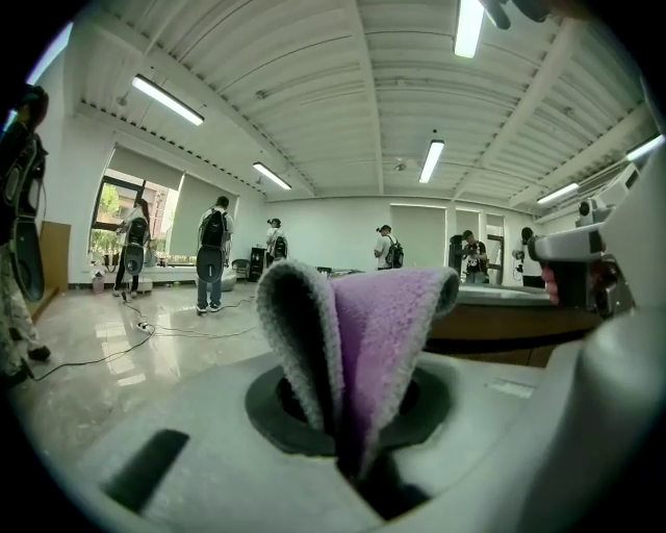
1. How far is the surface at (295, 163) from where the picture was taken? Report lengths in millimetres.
Seen from the camera, the surface at (295, 163) lies at a depth of 3097 mm.
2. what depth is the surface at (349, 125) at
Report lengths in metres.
The surface at (349, 125) is at a depth of 1.971 m.
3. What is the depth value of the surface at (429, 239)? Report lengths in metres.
The distance between the lens and the surface at (429, 239) is 3.805 m.
